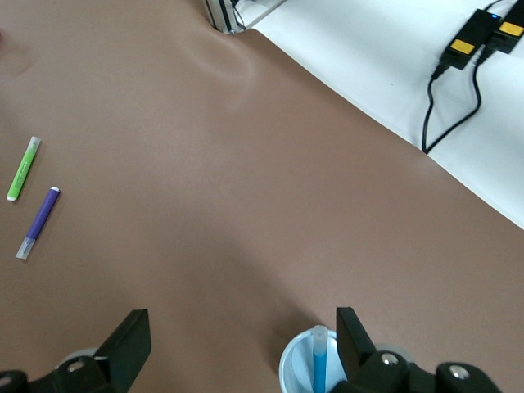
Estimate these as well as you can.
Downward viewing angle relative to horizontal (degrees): 67
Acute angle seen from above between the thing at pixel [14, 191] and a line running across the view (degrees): 84
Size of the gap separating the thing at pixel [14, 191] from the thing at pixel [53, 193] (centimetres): 6.6
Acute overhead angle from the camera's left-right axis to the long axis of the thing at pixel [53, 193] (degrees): 73
